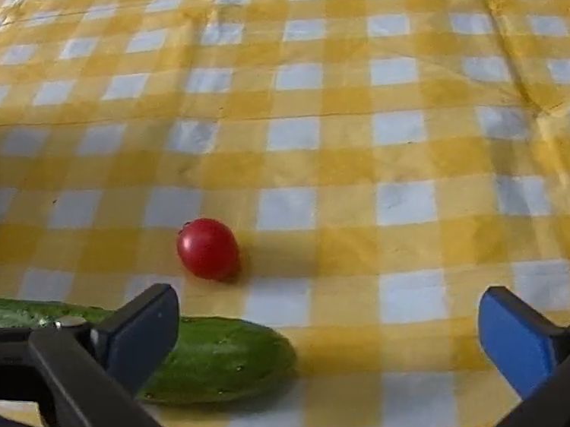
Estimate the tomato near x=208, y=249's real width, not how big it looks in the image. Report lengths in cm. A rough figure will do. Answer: 3cm
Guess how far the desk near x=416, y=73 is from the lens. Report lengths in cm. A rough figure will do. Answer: 37cm
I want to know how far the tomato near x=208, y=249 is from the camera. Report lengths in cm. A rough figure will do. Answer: 26cm
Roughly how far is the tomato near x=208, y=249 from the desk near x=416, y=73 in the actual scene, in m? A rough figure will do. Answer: 0.18m
